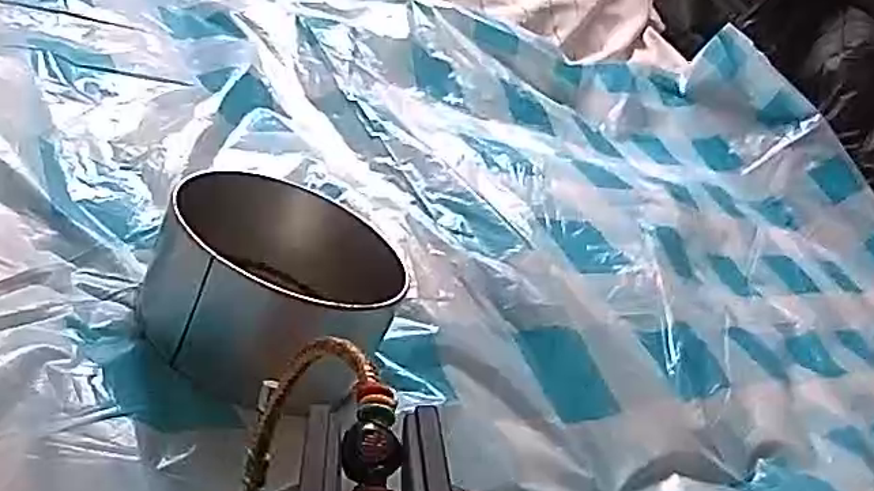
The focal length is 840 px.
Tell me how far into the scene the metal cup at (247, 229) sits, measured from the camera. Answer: I'd say 0.361 m.
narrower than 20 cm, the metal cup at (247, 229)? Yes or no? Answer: Yes.
